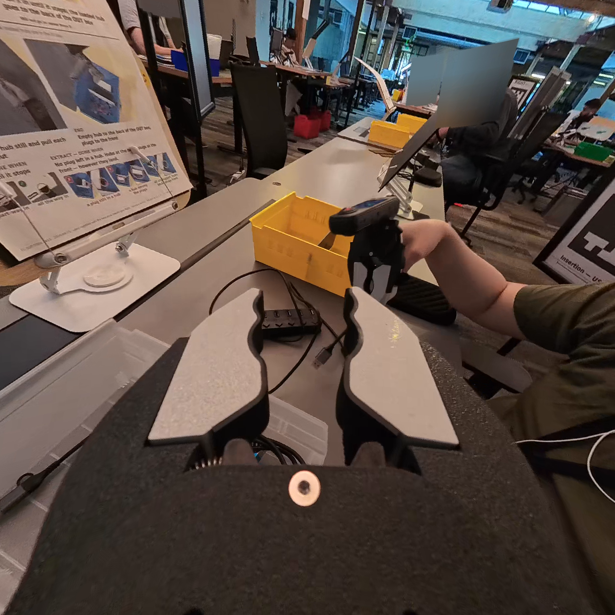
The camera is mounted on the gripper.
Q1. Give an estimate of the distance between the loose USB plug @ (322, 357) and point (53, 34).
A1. 53.0 centimetres

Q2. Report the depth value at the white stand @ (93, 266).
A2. 49.0 centimetres

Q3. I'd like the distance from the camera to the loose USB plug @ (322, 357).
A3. 43.8 centimetres

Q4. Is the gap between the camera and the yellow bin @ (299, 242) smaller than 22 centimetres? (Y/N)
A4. N

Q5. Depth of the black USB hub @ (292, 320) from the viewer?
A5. 45.9 centimetres

